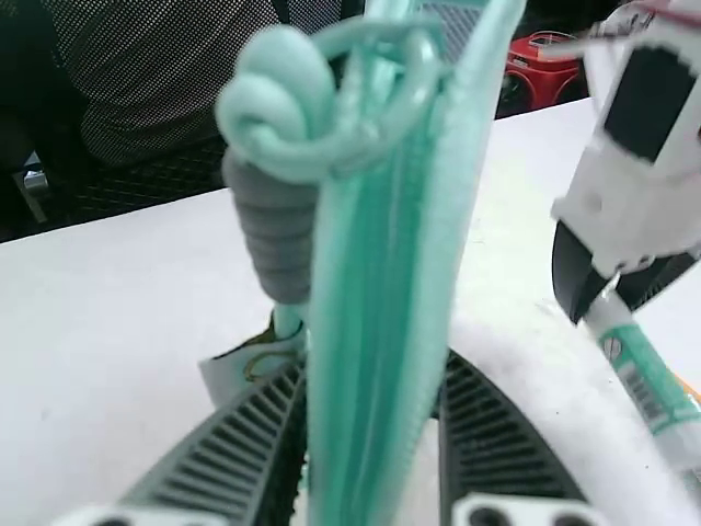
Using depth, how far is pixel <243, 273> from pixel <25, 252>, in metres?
The distance is about 0.173 m.
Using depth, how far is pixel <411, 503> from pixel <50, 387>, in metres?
The distance is about 0.210 m.
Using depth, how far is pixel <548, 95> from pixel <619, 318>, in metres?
The distance is about 1.236 m.
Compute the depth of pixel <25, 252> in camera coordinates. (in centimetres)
Its depth is about 37.6 cm.
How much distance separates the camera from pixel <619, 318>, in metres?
The camera is 0.207 m from pixel <619, 318>.
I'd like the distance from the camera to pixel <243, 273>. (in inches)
About 13.8 in from the camera.
